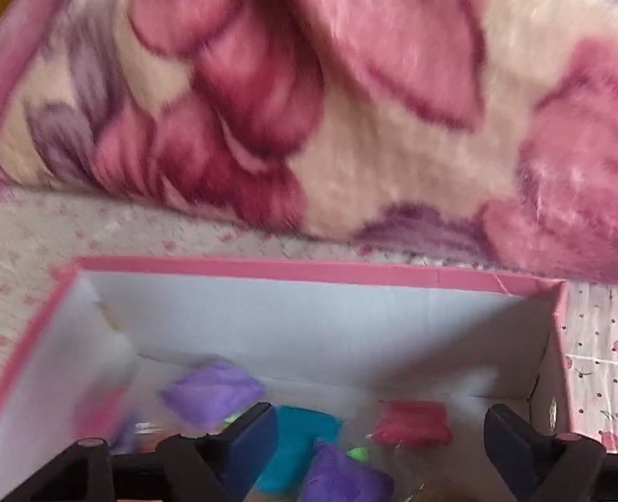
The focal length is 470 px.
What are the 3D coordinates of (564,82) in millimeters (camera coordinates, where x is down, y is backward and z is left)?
(-99, -226, -138)

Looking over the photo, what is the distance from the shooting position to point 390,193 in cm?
32.5

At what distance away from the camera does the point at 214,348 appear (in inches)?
11.43

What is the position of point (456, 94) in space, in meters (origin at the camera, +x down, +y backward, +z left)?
(-0.095, -0.262, -0.085)

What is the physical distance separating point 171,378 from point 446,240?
21.9 centimetres

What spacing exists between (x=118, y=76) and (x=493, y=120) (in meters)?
0.357

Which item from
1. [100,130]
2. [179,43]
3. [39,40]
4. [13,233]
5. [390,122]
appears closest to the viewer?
[390,122]

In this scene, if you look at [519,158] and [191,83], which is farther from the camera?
[191,83]

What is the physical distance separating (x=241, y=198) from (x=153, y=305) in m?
0.149

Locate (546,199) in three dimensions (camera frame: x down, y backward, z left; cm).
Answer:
(-3.5, -26.4, -14.5)

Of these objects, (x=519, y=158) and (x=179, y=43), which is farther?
(x=179, y=43)

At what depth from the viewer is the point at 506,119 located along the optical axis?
251 millimetres

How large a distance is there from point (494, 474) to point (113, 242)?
422mm

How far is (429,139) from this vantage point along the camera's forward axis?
0.282 m

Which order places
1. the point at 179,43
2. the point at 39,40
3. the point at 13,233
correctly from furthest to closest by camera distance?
the point at 13,233
the point at 39,40
the point at 179,43

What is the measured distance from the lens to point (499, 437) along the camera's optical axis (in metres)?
0.105

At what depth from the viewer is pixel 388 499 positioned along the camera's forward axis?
0.642 ft

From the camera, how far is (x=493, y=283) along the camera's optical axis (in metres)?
0.197

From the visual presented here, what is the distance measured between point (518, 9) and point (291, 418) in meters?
0.262

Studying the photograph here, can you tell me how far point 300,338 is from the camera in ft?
0.847

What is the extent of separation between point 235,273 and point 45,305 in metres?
0.125

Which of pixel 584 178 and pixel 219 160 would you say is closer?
pixel 584 178

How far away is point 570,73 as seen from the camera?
223 mm
